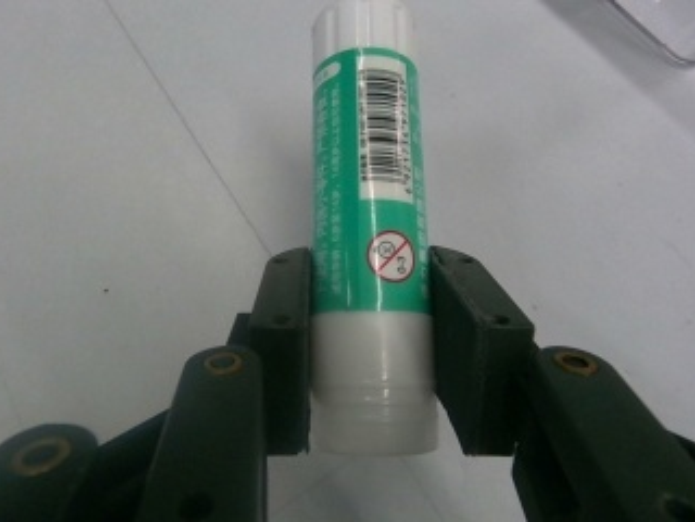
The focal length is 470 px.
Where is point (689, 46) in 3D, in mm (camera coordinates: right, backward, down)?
(126, -178, -79)

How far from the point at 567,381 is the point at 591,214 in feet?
0.37

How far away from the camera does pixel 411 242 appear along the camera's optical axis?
0.08 meters

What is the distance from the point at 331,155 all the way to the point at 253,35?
126 millimetres

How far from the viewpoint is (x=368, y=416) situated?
0.07 meters

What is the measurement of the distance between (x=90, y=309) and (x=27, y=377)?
2.8 cm

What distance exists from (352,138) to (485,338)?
40 mm

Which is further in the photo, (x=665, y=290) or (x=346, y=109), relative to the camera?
(x=665, y=290)

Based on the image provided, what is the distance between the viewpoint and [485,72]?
17.7 centimetres

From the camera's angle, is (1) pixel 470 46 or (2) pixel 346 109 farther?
(1) pixel 470 46

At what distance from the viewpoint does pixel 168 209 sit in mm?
160

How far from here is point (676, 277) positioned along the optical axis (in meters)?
0.15

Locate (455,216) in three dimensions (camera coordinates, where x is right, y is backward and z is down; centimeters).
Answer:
(3.6, -15.9, -1.5)

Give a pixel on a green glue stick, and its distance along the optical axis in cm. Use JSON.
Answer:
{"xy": [368, 218], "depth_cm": 7.9}

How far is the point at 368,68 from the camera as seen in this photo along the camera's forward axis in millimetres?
86

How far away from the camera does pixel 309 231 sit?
0.16 m

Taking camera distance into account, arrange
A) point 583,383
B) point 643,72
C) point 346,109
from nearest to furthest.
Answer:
point 583,383 → point 346,109 → point 643,72

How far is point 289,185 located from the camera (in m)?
0.16
